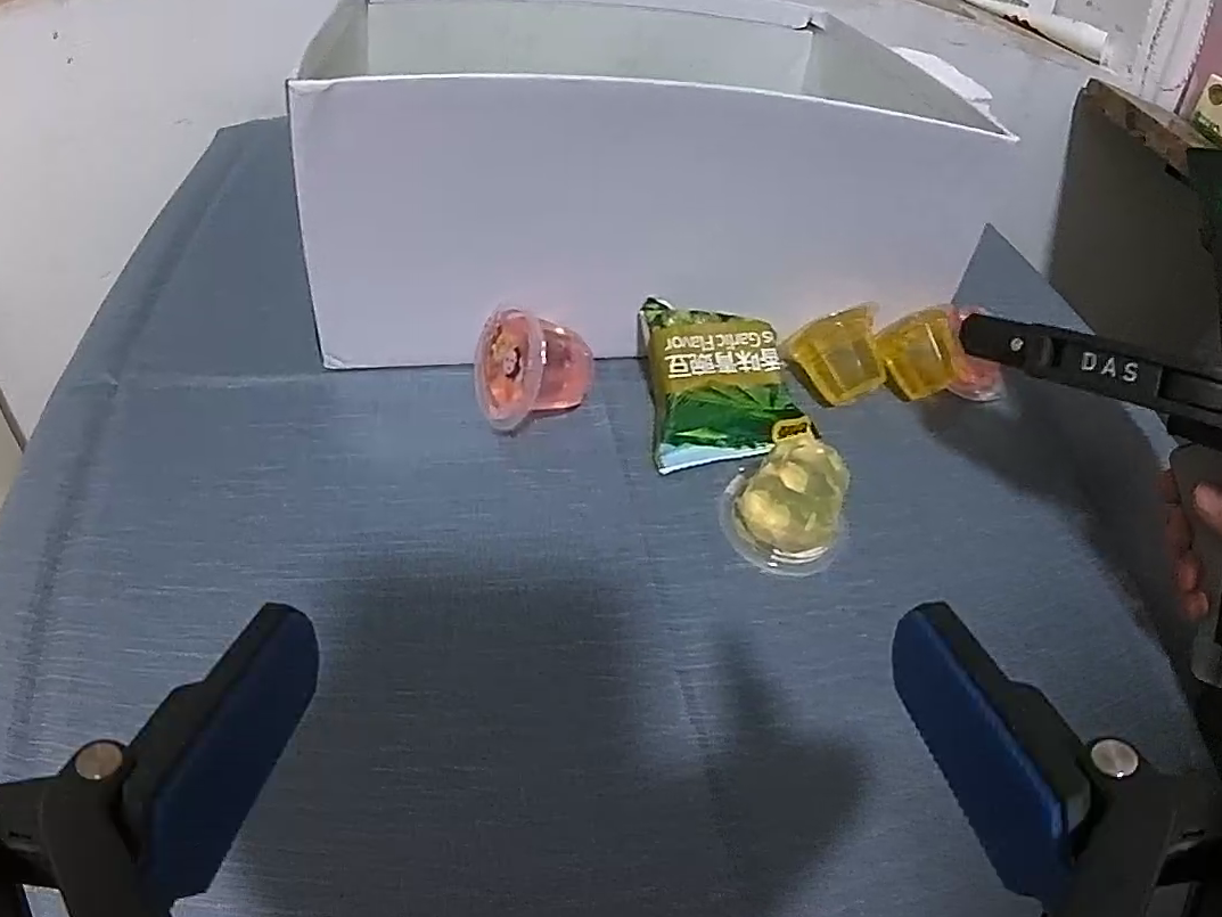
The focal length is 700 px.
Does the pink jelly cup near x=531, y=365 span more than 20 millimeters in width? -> yes
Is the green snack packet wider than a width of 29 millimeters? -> yes
